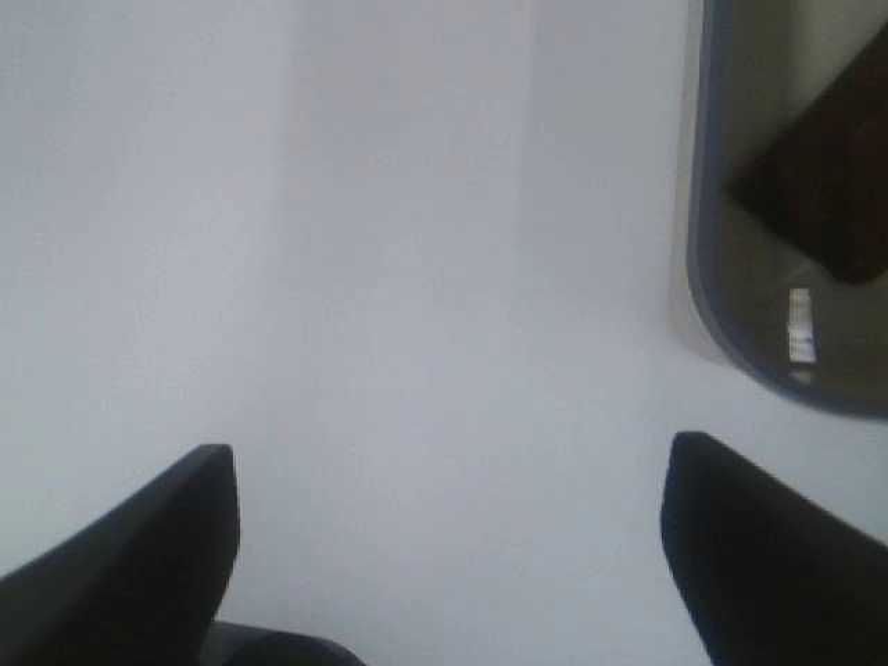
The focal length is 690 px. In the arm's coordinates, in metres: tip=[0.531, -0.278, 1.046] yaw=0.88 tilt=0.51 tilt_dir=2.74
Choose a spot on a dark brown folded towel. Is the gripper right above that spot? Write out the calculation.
Dark brown folded towel: at (819, 194)
Where the gripper would land: (507, 422)
Gap right in the picture ~ 0.168 m
Gap up in the picture ~ 0.125 m
Picture right, in the arm's axes = (cos(yaw), sin(yaw)) = (cos(0.88), sin(0.88)) = (0.637, 0.771)
Picture up, in the arm's axes = (-sin(yaw), cos(yaw)) = (-0.771, 0.637)
Move = gap right * picture right + gap up * picture up = 0.168 * (0.637, 0.771) + 0.125 * (-0.771, 0.637) = (0.011, 0.209) m
Target = tip + move = (0.531, -0.278) + (0.011, 0.209) = (0.542, -0.069) m
Length of the move = sqrt(0.011**2 + 0.209**2) = 0.209 m
Lined up (within 0.02 m)? 0.209 >= 0.02, so no
